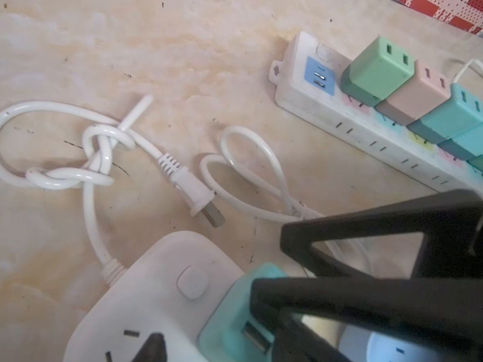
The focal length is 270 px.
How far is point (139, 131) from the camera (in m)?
0.206
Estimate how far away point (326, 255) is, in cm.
13.4
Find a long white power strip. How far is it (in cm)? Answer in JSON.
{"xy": [310, 67], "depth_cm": 25.9}
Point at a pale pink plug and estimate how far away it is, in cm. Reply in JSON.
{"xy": [425, 91], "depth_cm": 24.0}
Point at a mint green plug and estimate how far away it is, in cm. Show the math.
Location: (382, 65)
Endpoints: (363, 50), (398, 87)
Apparent size = √((398 - 363)² + (87 - 50)²) = 51 px
Real size ≈ 4.4 cm
Distance = focal length · real size / apparent size = 270 · 4.4 / 51 = 23.3 cm
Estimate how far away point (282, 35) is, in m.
0.315
